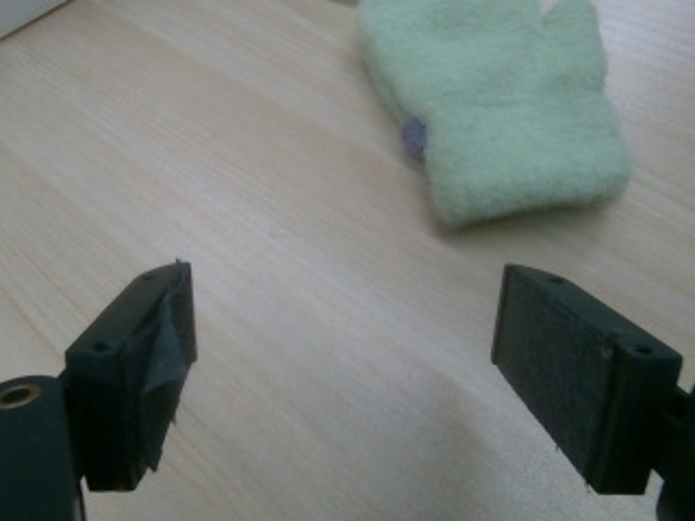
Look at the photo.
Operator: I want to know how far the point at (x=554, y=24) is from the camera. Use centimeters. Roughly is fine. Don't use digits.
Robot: seventeen centimetres
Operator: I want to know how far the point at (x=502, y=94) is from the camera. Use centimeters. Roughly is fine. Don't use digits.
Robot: sixteen centimetres
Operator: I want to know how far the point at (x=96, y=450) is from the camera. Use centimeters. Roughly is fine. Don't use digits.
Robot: six centimetres
